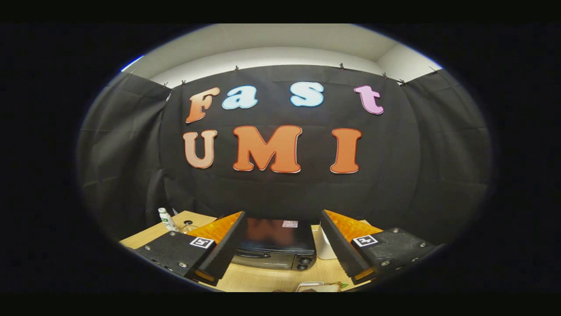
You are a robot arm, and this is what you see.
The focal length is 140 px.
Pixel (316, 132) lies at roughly 75.1 cm from the camera.
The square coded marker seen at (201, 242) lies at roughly 7.0 cm from the camera.
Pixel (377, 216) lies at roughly 75.4 cm from the camera.
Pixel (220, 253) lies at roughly 7.0 cm from the camera.
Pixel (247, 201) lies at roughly 82.9 cm from the camera.
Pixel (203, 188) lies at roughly 86.7 cm from the camera.
